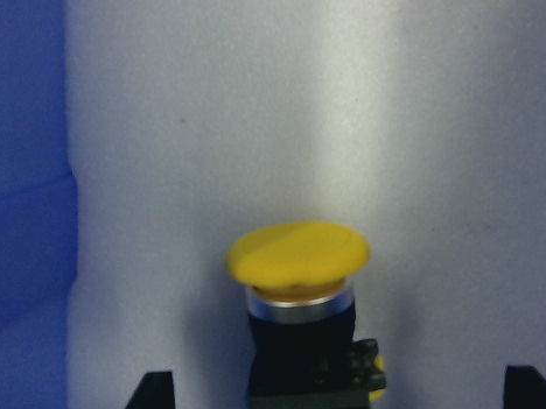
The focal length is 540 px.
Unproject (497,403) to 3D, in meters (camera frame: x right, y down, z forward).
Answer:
(0.074, 0.066, 0.177)

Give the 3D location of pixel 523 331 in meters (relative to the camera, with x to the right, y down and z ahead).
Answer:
(0.079, 0.040, 0.168)

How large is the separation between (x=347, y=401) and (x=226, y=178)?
0.073 m

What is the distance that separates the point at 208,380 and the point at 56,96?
0.336 feet

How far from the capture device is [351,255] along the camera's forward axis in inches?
5.95

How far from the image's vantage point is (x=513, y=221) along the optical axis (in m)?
0.161

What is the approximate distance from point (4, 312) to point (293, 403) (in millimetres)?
80

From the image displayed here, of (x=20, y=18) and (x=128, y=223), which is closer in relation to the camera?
(x=20, y=18)

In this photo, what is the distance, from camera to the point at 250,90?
6.32 inches

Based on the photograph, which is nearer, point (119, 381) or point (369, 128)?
point (369, 128)

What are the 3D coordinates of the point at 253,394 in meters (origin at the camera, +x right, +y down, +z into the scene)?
(-0.005, 0.050, 0.145)

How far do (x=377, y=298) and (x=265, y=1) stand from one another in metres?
0.098

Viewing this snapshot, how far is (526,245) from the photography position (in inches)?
6.38

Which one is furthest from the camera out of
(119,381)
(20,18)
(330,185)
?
(119,381)

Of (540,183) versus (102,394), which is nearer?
(540,183)

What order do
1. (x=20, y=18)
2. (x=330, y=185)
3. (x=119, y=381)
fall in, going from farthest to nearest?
(x=119, y=381), (x=330, y=185), (x=20, y=18)

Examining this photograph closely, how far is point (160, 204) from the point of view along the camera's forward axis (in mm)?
171

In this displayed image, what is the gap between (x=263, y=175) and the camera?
16.6 centimetres

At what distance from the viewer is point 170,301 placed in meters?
0.177

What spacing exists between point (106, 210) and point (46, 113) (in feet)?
0.115

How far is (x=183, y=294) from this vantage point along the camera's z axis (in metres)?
0.176

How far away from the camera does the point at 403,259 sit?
16.9cm

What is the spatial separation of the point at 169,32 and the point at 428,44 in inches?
3.01
